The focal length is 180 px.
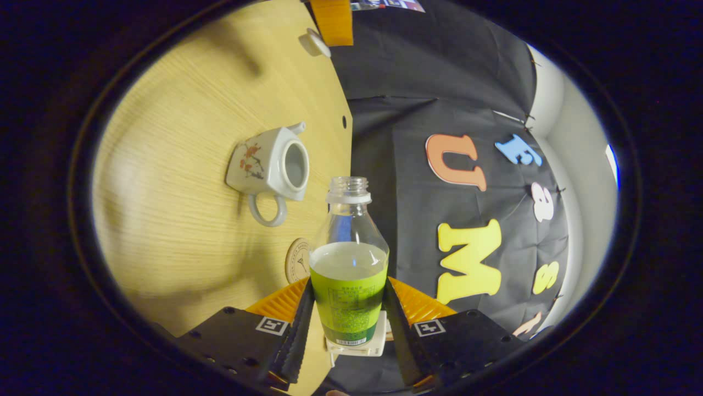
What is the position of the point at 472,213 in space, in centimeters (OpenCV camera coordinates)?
(47.9, 5.2, 58.9)

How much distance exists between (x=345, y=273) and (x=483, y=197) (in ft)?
2.513

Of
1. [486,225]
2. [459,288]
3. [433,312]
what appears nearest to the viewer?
[433,312]

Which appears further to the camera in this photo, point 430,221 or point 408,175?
point 408,175

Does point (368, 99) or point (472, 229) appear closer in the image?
point (472, 229)

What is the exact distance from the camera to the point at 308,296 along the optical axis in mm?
106

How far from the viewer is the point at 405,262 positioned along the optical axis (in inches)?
22.01

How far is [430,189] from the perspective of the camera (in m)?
0.644

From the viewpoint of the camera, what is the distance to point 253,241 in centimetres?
18.1

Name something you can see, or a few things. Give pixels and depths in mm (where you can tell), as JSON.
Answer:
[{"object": "water bottle", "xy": [349, 275]}, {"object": "teapot", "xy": [272, 165], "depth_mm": 123}, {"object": "white lid", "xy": [317, 42]}]

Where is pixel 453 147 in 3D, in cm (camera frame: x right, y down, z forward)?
(48.6, -29.8, 70.8)

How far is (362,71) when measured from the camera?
686 millimetres

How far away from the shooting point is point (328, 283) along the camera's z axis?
0.102 metres

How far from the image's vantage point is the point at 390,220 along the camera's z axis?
2.035 ft

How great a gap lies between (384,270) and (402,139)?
2.522 ft

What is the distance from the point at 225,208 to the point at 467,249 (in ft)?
2.332

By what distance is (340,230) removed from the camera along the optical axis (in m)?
0.110

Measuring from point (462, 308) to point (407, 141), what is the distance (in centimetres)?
83.5
